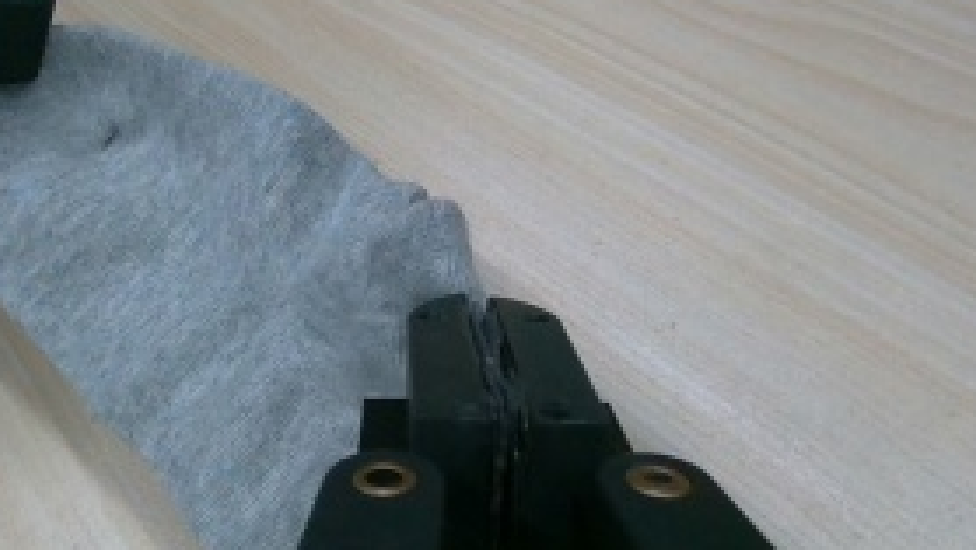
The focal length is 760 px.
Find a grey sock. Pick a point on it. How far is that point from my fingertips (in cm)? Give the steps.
Where the fingertips would meet: pixel (471, 370), depth ≈ 11.2 cm
Grey sock: pixel (194, 243), depth ≈ 16.1 cm
Ahead = object depth − fingertip depth = 16.1 − 11.2 = 4.9 cm
Right of the fingertips ≈ -5.5 cm
Down from the fingertips ≈ -2.3 cm
Distance = √(ahead² + right² + down²) = √(4.9² + (-5.5)² + (-2.3)²) = 7.7 cm
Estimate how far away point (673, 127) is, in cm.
20.1
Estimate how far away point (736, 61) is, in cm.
20.9
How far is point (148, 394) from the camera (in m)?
0.15
